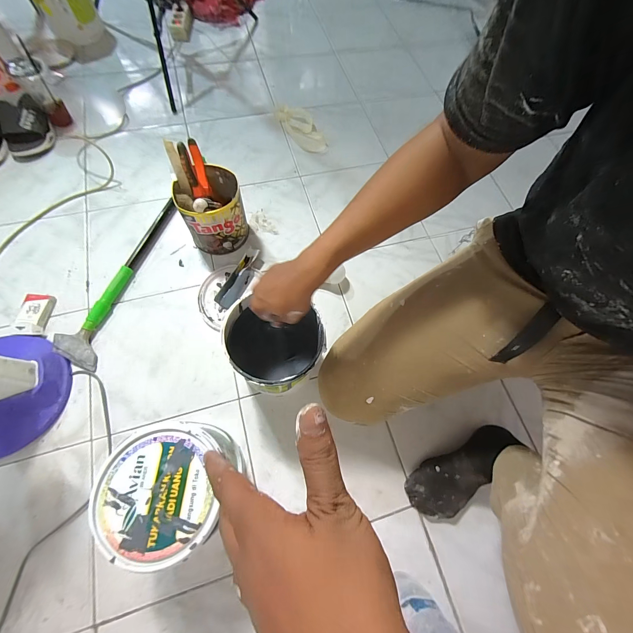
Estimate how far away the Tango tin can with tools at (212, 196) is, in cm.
72.5
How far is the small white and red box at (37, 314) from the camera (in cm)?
69.3
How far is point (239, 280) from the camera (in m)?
0.732
